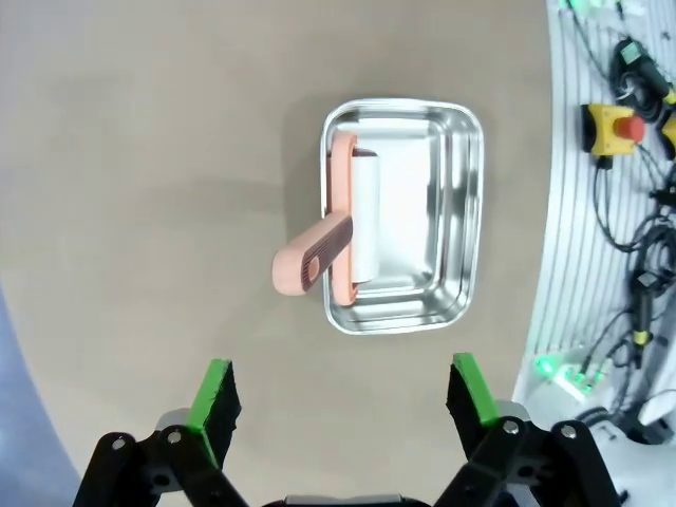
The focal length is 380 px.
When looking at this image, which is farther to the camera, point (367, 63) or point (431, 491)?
point (431, 491)

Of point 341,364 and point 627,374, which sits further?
point 627,374

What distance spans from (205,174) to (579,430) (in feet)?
1.020

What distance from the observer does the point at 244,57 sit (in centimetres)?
28.4

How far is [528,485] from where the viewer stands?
0.280 feet

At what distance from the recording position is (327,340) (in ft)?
1.217

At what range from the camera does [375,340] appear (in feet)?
1.244

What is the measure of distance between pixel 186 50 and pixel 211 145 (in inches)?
3.48

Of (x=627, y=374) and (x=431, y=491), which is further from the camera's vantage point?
(x=627, y=374)

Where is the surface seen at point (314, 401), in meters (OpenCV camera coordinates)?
(-0.025, 0.152, 0.392)

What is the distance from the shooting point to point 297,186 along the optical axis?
0.323 meters

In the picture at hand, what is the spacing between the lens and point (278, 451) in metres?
0.408

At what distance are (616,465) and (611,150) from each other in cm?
46.7

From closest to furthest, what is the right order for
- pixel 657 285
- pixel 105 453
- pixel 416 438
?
pixel 105 453, pixel 416 438, pixel 657 285

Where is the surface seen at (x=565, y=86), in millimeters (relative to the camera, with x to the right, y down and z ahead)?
(350, -265, 473)

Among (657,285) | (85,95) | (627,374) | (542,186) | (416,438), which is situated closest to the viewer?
(85,95)

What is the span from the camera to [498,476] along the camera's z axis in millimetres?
72

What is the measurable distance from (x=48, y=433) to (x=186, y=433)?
1.811m

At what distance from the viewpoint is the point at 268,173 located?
0.316m

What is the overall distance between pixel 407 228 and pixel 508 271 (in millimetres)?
127

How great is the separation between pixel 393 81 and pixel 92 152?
27.5 cm

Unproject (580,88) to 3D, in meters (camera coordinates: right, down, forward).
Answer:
(0.382, -0.269, 0.476)

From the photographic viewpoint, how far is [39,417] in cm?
119.1
